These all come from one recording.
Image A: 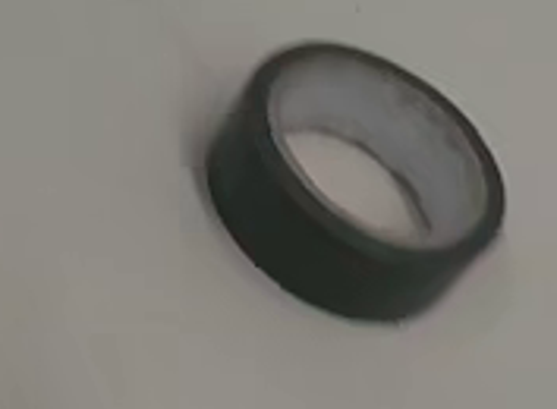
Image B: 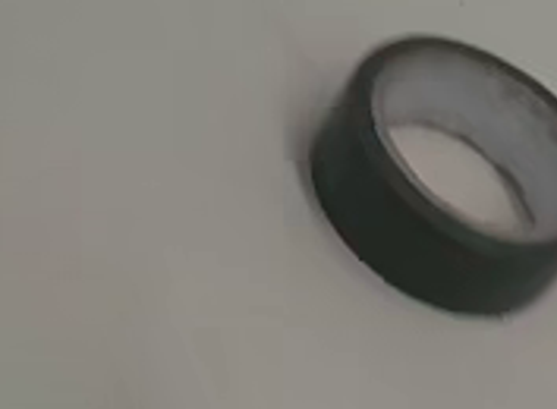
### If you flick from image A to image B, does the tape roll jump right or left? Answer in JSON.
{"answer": "right"}

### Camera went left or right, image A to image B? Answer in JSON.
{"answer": "left"}

